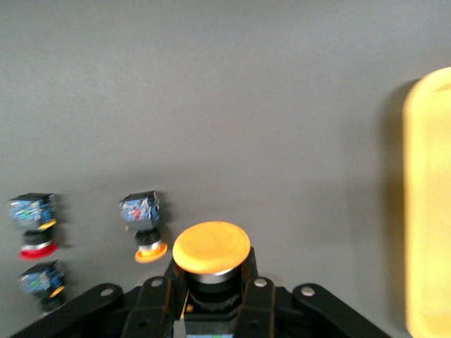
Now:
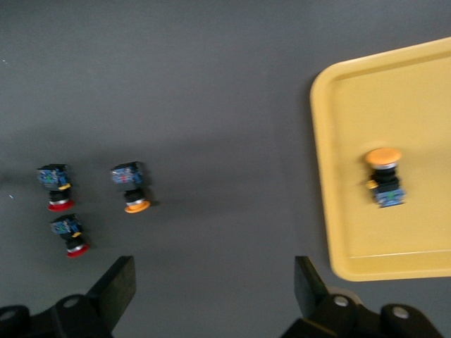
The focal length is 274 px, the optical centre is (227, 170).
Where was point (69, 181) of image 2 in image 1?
[55, 216]
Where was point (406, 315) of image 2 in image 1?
on the gripper
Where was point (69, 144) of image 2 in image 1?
[60, 165]
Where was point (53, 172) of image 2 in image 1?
[34, 205]
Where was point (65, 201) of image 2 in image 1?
[45, 245]
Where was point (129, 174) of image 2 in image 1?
[144, 208]
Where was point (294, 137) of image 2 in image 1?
[366, 161]
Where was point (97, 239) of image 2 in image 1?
hidden
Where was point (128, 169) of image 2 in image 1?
[144, 201]
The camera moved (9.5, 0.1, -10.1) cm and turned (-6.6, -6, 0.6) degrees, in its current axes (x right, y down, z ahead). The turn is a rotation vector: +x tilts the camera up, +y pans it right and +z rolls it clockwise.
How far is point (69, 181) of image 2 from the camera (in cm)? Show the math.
Match in image 1: (55, 216)
Lens distortion: small
Corrected for the turn = (55, 216) rotated by (6.6, 6, -0.6) degrees = (95, 184)
Parallax in x = 95 − 69 = 26 px
Pixels from centre = 95 − 227 = -132 px
Depth = (focal length × move right − pixels from centre × move ahead) ÷ parallax = (274 × 9.5 − (-132) × (-10.1)) ÷ 26 = (2603 − 1333.2) ÷ 26 = 1269.8 ÷ 26 = 48.8 cm
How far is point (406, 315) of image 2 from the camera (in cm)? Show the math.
Match in image 1: it moves with the camera, so can't triangulate
Depth ≈ 9.2 cm
